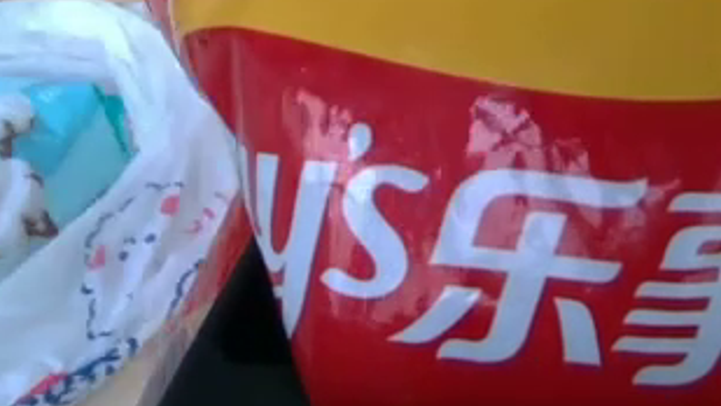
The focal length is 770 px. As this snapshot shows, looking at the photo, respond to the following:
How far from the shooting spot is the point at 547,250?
6.3 cm

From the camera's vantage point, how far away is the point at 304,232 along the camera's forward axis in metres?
0.07

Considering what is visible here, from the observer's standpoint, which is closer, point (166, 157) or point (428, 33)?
point (428, 33)

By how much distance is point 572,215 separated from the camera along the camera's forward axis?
0.06 m

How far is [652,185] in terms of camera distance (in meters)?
0.06

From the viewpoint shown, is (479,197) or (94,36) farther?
(94,36)

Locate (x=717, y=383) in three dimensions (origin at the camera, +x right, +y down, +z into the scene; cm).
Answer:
(3.3, 1.7, 6.8)

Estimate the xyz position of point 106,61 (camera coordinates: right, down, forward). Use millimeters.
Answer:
(-141, -80, 442)

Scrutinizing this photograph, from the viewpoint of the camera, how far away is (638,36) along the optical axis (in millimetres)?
58

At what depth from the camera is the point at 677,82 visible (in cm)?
5.8

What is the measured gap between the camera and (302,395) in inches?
3.12

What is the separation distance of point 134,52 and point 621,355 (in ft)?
1.33

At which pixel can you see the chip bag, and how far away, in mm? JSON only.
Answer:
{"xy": [509, 162], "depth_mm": 61}

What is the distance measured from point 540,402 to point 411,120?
0.094 feet

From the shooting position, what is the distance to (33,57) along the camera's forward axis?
449 mm

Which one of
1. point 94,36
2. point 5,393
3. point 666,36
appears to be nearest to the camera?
point 666,36
